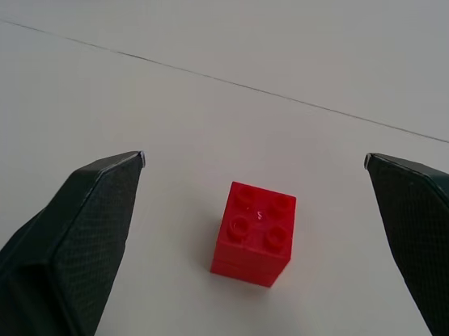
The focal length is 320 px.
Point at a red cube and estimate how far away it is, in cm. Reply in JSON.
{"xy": [255, 233], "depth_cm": 13.1}
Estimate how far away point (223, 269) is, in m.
0.143
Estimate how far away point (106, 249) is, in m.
0.072
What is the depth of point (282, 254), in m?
0.125
